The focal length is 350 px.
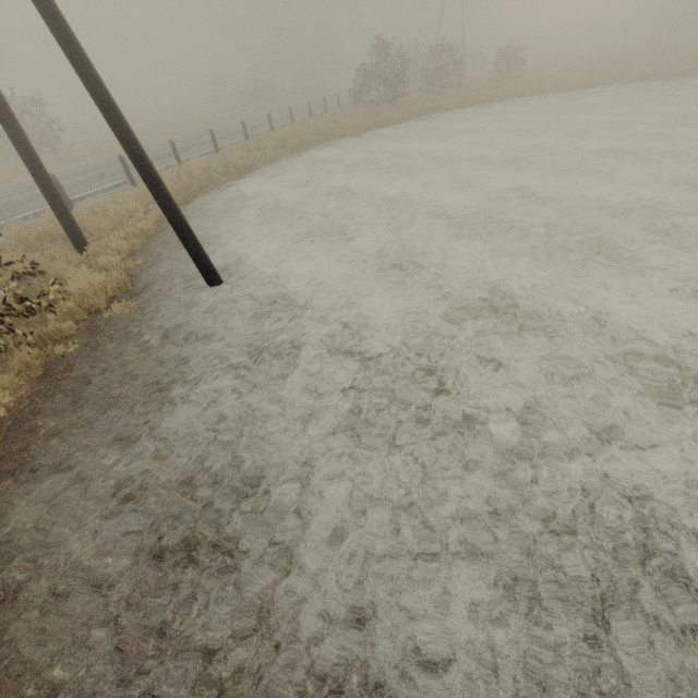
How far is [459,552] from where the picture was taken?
2697 millimetres

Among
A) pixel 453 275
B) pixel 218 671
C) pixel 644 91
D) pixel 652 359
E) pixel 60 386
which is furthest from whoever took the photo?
pixel 644 91

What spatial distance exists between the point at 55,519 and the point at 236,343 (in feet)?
8.90

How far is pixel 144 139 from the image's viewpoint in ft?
78.9

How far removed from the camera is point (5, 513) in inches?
129

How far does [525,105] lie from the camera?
2028cm

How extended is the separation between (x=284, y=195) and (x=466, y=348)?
869 cm

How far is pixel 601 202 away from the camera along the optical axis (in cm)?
803

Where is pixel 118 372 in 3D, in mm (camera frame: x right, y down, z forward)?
(-3155, 321, 4773)

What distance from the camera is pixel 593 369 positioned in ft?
13.4

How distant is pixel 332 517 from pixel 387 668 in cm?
105

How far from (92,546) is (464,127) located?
2060 centimetres

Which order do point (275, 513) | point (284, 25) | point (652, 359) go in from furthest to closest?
point (284, 25) > point (652, 359) > point (275, 513)

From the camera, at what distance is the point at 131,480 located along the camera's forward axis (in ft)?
11.3

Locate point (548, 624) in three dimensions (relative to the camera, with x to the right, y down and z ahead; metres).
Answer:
(1.32, 1.83, 2.32)

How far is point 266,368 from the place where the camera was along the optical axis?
460 centimetres

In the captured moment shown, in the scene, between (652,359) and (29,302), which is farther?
(29,302)

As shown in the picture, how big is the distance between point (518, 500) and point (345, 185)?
34.6 ft

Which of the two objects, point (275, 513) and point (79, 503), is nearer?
point (275, 513)

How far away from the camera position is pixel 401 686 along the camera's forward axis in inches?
84.4

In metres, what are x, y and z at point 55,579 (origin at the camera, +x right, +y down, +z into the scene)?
(-2.35, 1.84, 2.79)

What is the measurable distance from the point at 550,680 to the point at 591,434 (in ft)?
6.86

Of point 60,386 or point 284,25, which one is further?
point 284,25
